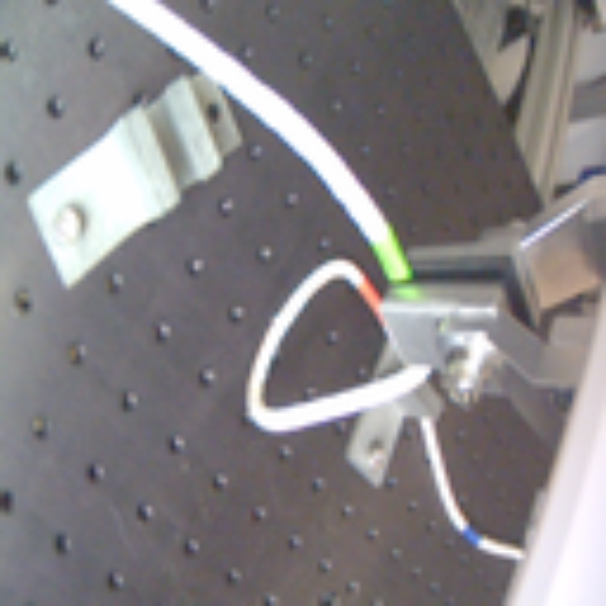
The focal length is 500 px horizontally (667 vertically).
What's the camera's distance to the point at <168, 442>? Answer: 19.5 centimeters
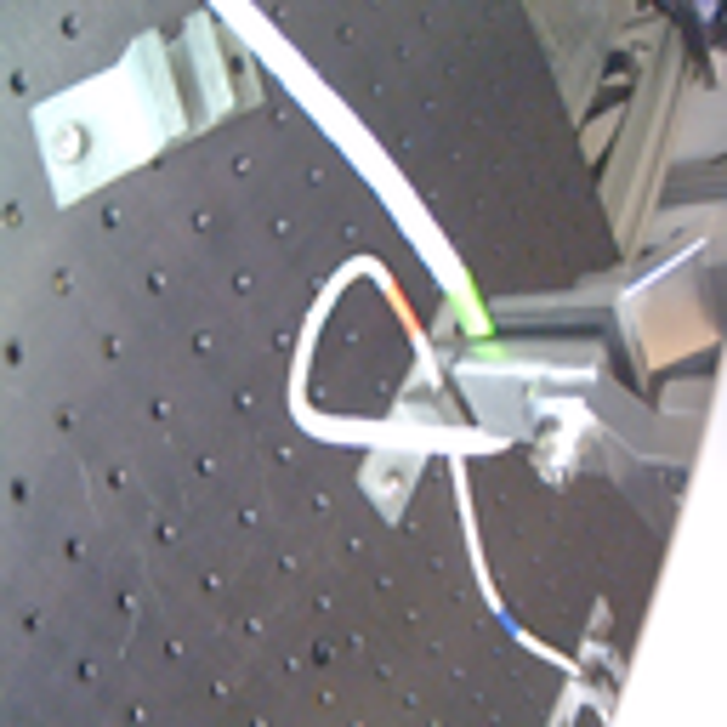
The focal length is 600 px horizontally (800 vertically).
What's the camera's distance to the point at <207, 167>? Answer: 22.0 centimeters
